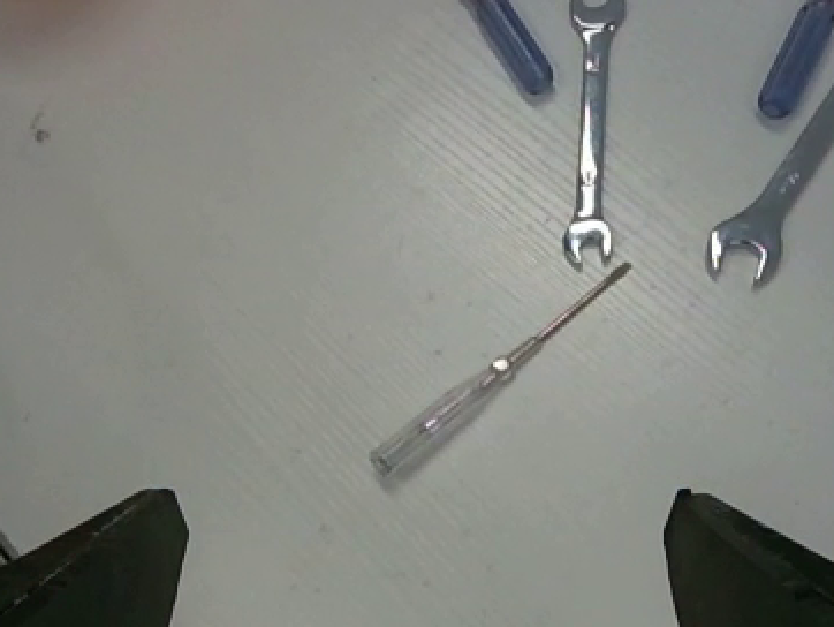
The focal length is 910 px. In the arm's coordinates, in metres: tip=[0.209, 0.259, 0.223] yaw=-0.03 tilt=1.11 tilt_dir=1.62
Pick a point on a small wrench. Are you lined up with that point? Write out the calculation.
Small wrench: pixel (597, 24)
Going straight down, the gripper lands at: (517, 573)
Offset right in the picture ≈ 0.043 m
Offset up in the picture ≈ 0.241 m
Picture right, in the arm's axes = (cos(yaw), sin(yaw)) = (cos(-0.03), sin(-0.03)) = (1.000, -0.030)
Picture up, in the arm's axes = (-sin(yaw), cos(yaw)) = (0.030, 1.000)
Move = offset right × picture right + offset up × picture up = 0.043 × (1.000, -0.030) + 0.241 × (0.030, 1.000) = (0.050, 0.240) m
Goal = tip + move = (0.209, 0.259) + (0.050, 0.240) = (0.259, 0.499) m
Distance to move = √(0.050² + 0.240²) = 0.245 m
Lined up (within 0.02 m)? 0.245 ≥ 0.02, so no
